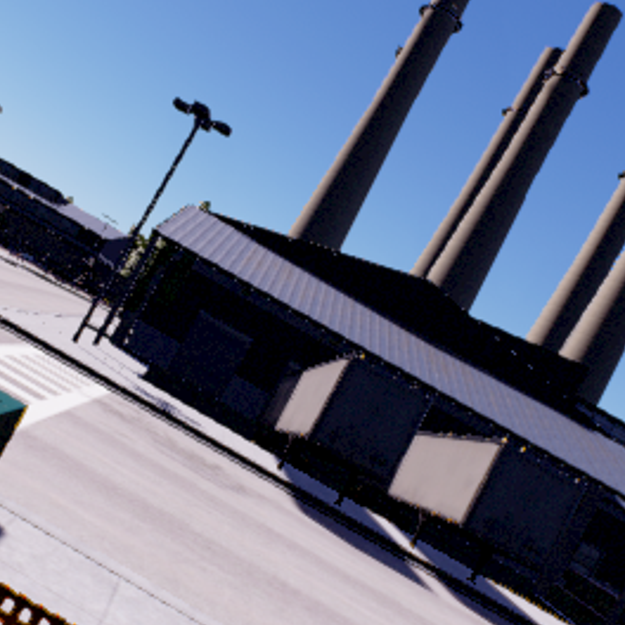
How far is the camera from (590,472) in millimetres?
33066

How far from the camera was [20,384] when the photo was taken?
15542mm

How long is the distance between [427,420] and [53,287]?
3958 cm

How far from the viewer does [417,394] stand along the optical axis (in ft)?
73.0

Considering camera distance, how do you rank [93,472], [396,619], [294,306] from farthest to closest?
[294,306] → [396,619] → [93,472]

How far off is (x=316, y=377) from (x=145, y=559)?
56.2ft

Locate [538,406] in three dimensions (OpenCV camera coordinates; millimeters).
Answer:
(10294, 4437, 37823)

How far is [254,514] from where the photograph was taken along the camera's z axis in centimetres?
1670

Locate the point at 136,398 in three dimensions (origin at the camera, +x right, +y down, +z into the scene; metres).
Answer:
(-5.58, 2.70, 22.97)

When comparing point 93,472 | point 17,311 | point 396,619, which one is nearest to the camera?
point 93,472

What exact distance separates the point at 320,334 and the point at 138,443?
2139cm

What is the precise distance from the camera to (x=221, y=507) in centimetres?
1537

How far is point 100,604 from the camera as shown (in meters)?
6.69

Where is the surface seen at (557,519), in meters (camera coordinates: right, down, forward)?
(6.69, 5.87, 22.71)

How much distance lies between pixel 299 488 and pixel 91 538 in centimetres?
1481

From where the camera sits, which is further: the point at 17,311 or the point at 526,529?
the point at 17,311

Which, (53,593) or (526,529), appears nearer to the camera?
(53,593)

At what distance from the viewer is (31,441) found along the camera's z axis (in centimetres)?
1173

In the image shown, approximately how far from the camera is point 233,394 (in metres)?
37.1

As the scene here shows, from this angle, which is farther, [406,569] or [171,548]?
[406,569]

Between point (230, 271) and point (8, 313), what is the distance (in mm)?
10001

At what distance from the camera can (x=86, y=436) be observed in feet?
47.3

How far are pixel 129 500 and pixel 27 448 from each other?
182cm
